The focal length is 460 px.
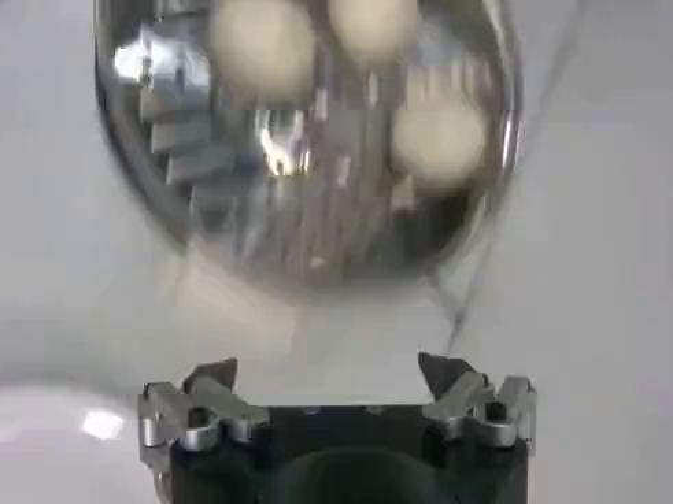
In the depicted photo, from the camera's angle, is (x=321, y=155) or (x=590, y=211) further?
(x=590, y=211)

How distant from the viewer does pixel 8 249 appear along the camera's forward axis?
0.379m

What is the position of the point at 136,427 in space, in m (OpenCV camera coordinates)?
(-0.187, 0.164, 0.408)

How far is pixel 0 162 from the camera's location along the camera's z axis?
37.8 centimetres

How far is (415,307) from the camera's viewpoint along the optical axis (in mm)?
572

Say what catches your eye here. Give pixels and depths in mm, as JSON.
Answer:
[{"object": "steamer", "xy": [144, 151], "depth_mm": 288}]

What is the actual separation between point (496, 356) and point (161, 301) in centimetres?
36.7

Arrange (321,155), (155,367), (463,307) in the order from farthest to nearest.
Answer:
(463,307), (155,367), (321,155)

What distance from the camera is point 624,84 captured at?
0.575m

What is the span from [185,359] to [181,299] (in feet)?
0.199

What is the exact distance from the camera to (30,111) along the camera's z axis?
1.281 ft

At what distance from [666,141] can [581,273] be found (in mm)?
161

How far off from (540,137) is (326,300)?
0.383m

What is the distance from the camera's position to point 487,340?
54.0cm

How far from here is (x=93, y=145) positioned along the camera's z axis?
0.413 m

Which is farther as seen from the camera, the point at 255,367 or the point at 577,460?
the point at 255,367

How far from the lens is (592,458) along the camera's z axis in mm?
379

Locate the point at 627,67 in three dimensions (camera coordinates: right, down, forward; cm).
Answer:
(36.2, -23.0, 58.6)
